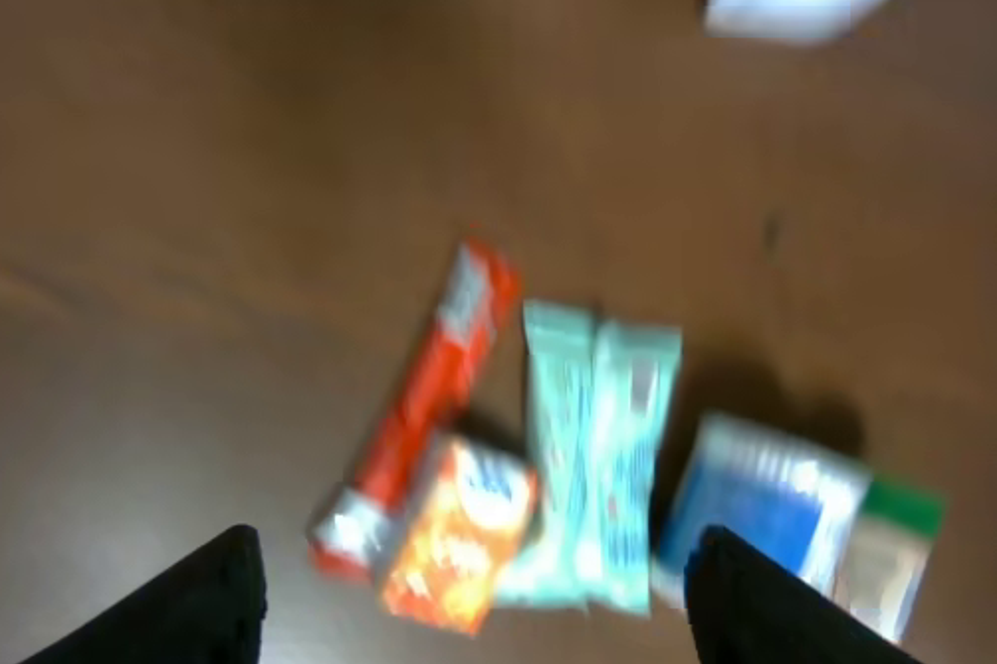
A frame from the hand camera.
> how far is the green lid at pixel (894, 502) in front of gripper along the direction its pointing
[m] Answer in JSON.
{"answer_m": 0.178}
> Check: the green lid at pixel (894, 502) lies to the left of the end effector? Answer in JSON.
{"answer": false}
